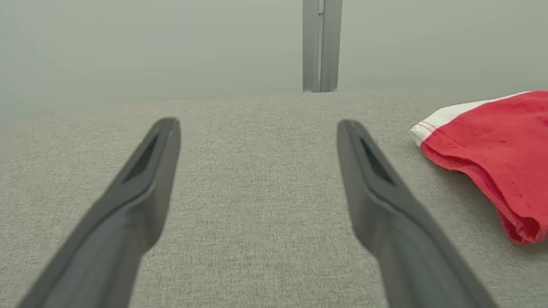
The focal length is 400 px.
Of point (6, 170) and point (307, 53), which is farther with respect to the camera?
point (307, 53)

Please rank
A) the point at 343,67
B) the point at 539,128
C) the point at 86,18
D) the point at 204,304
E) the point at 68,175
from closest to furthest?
the point at 204,304
the point at 539,128
the point at 68,175
the point at 86,18
the point at 343,67

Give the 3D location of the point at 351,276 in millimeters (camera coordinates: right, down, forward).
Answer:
(51, 81, 276)

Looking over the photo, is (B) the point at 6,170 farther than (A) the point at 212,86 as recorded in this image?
No

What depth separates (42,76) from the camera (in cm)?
80.0

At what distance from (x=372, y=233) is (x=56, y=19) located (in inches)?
33.33

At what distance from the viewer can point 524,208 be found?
276 mm

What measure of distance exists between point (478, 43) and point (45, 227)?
869 mm

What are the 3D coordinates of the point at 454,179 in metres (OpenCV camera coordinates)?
(0.154, 0.021, 0.352)

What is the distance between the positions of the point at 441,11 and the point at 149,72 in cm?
62.2

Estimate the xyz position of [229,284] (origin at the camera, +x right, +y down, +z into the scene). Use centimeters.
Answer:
(-3.0, 8.7, 27.1)

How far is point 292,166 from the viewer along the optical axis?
14.75 inches

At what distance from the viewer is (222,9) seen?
2.496ft

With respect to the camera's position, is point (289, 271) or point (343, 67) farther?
point (343, 67)

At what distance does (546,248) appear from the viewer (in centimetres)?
29.1

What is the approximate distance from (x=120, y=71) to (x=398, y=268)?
2.747 feet

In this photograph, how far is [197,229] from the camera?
31.2 cm

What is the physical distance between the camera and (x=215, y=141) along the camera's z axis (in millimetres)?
419

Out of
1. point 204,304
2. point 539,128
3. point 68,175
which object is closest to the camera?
point 204,304

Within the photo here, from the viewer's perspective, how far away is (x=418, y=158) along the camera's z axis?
0.380 m

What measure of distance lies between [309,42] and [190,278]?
2.097 feet

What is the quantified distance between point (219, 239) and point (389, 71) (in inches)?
26.75

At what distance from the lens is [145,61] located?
804 millimetres
